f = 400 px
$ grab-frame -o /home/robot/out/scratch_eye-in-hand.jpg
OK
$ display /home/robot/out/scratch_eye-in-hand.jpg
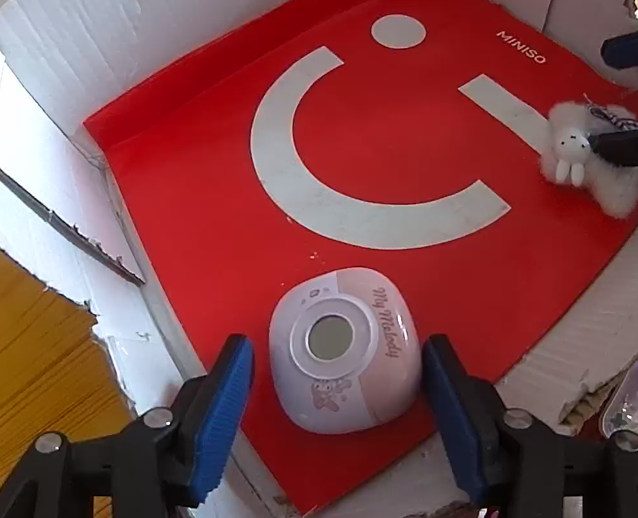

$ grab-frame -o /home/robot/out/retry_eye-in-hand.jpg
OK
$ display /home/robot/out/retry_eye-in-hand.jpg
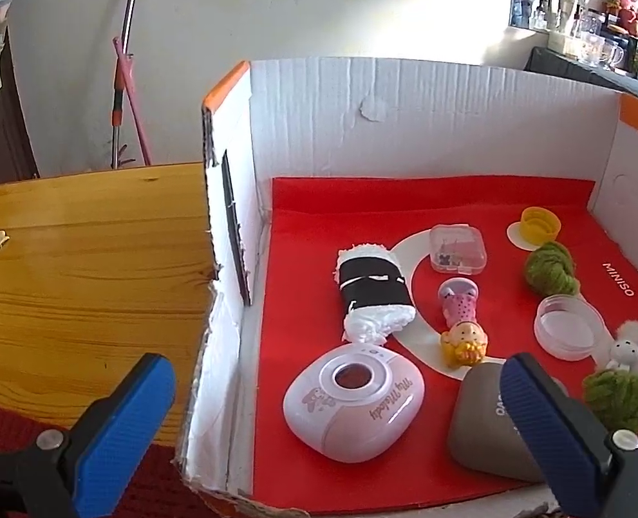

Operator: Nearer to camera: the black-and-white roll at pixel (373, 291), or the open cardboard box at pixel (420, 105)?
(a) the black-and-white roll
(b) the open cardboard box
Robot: (a)
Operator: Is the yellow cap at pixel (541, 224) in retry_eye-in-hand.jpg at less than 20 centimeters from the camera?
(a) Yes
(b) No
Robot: (b)
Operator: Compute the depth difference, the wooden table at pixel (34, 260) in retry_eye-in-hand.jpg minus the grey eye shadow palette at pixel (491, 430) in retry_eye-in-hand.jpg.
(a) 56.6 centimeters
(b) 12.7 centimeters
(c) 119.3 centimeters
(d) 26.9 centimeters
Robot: (b)
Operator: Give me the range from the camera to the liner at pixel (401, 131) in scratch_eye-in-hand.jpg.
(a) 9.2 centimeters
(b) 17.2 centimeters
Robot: (b)
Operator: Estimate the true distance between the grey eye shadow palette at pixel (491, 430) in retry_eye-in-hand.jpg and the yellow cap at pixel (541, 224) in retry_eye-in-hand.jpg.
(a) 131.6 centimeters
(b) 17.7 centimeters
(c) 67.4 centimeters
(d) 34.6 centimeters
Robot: (b)
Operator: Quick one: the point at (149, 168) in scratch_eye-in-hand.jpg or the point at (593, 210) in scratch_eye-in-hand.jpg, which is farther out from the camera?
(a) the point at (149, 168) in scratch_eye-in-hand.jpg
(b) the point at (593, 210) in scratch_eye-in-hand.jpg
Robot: (a)
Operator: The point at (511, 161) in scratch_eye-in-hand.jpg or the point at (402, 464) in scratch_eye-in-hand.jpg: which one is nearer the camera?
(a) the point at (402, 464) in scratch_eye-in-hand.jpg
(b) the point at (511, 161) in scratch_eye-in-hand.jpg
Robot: (a)
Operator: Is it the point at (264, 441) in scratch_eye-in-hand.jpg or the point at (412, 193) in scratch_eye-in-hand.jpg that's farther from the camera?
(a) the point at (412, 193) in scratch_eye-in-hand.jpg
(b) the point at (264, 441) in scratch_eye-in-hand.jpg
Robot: (a)
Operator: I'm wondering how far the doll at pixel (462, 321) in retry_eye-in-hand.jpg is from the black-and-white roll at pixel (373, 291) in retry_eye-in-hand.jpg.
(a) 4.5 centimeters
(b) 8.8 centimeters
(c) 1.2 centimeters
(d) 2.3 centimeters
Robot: (a)
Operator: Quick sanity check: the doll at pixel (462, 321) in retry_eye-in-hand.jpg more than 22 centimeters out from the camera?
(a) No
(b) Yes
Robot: (a)
